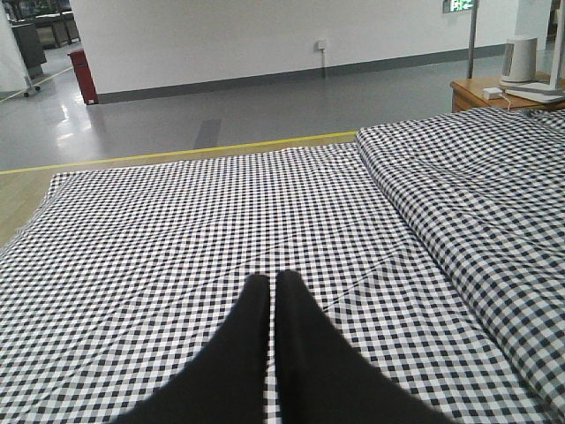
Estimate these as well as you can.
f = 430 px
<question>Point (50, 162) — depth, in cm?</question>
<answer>The camera is 320.8 centimeters from point (50, 162).</answer>
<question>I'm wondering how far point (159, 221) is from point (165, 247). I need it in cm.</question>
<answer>Looks like 13.9 centimeters.</answer>
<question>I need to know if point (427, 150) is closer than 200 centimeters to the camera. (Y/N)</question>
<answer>Y.</answer>
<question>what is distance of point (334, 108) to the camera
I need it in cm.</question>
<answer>Around 351.1 centimeters.</answer>
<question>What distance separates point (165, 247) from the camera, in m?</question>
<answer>Point (165, 247) sits about 0.978 meters away.</answer>
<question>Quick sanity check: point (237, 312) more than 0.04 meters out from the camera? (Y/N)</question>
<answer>Y.</answer>
